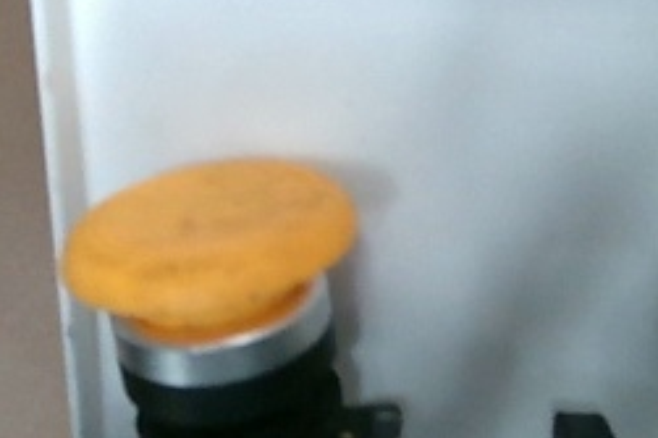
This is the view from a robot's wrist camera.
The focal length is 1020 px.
The image puts the orange-yellow cap located at (203,250) at a depth of 13 centimeters.
The object referred to as the orange-yellow cap located at (203,250) is roughly 4 centimeters long.
